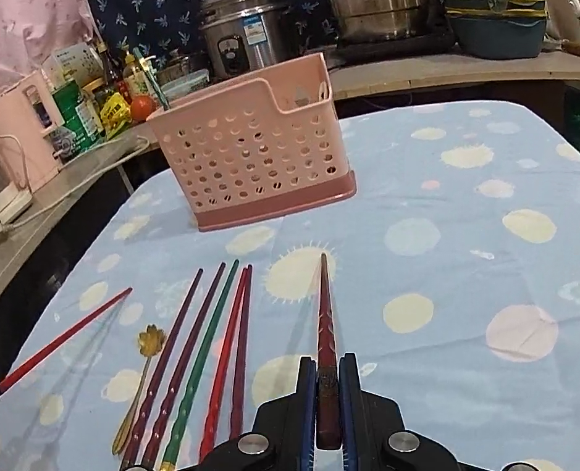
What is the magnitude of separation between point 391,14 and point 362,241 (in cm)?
66.9

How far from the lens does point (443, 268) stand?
26.7cm

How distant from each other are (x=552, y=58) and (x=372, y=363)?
806 mm

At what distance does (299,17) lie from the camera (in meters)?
1.107

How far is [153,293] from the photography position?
0.365 metres

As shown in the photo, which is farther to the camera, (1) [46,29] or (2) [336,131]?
(1) [46,29]

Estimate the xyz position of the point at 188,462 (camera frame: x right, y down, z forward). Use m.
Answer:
(-0.068, 0.139, 0.203)

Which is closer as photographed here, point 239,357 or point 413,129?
point 239,357

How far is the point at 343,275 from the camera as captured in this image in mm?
298

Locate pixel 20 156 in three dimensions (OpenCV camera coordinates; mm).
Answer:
(-590, -186, 672)

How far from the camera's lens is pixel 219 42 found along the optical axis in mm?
897

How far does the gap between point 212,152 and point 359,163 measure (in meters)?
0.174

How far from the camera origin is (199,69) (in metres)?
1.104

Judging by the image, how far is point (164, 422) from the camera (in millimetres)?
232

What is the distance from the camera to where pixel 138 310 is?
0.350 m

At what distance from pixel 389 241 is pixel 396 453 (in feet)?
0.849

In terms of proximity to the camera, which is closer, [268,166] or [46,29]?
[268,166]
